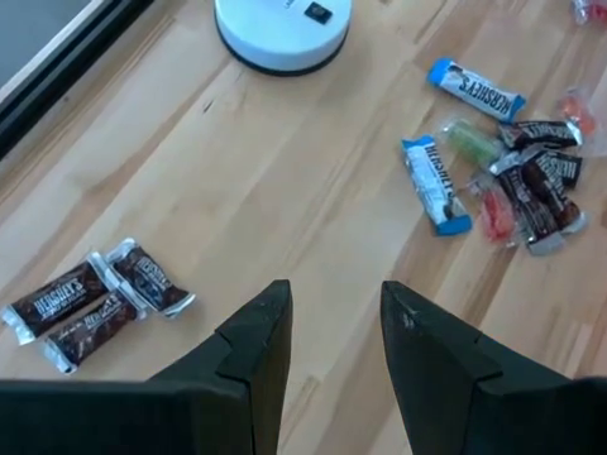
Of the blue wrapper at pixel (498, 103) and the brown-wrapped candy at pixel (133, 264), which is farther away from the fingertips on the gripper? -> the blue wrapper
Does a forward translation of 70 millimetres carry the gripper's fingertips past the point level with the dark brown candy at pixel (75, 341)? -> no
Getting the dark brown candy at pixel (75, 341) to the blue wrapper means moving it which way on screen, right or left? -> right
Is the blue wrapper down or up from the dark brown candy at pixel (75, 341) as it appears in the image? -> up
